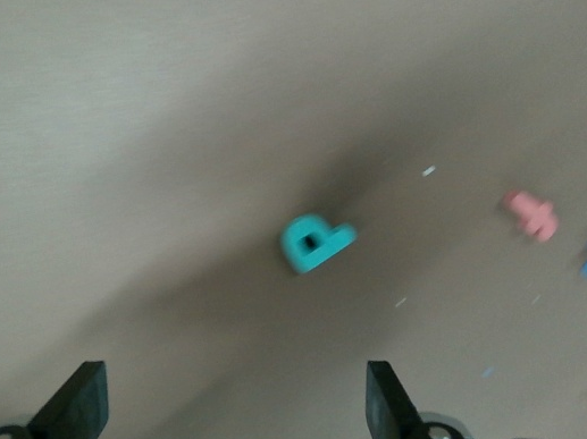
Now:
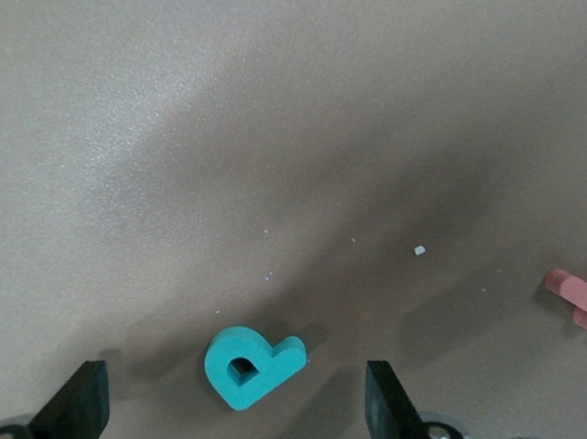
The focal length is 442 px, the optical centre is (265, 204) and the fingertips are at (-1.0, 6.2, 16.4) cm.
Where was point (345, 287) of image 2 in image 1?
[379, 193]
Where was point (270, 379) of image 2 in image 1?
[328, 250]
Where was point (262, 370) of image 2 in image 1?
[323, 244]
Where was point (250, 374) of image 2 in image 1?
[314, 247]
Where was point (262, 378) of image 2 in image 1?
[324, 249]
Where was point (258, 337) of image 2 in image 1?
[320, 222]
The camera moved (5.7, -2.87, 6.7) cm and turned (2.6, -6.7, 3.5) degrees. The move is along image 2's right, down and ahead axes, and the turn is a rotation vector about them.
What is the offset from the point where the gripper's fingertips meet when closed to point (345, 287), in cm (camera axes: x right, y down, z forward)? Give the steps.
Match in image 1: (379, 193)
Lens distortion: small
Without the rotation = (379, 193) rotated by (-2.6, 6.7, -3.5) degrees = (436, 204)
Disparity in x = 436 - 345 = 91 px
Pixels from centre = 436 - 265 = 171 px
Depth = (focal length · move right - pixels from centre · move ahead) / disparity = (442 · 5.7 - 171 · 6.7) / 91 = (2519.4 - 1145.7) / 91 = 1373.7 / 91 = 15.1 cm
Right of the camera = (x - centre x) · depth / focal length = (345 - 265) · 15.1 / 442 = 2.7 cm
Down from the camera = (y - centre y) · depth / focal length = (287 - 204) · 15.1 / 442 = 2.8 cm
From the fingertips = (right, down, depth) - fingertips = (2.7, 2.8, 15.1) - (-1.0, 6.2, 16.4) = (3.7, -3.4, -1.3) cm
Between the fingers? no
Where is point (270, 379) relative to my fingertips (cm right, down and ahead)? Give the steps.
Match in image 1: (328, 250)
Lens distortion: small
Without the rotation = (328, 250) rotated by (-2.6, 6.7, -3.5) degrees = (386, 266)
Disparity in x = 386 - 270 = 116 px
Pixels from centre = 386 - 265 = 121 px
Depth = (focal length · move right - pixels from centre · move ahead) / disparity = (442 · 5.7 - 121 · 6.7) / 116 = (2519.4 - 810.7) / 116 = 1708.7 / 116 = 14.7 cm
Right of the camera = (x - centre x) · depth / focal length = (270 - 265) · 14.7 / 442 = 0.2 cm
Down from the camera = (y - centre y) · depth / focal length = (379 - 204) · 14.7 / 442 = 5.8 cm
From the fingertips = (right, down, depth) - fingertips = (0.2, 5.8, 14.7) - (-1.0, 6.2, 16.4) = (1.2, -0.4, -1.7) cm
Between the fingers? yes
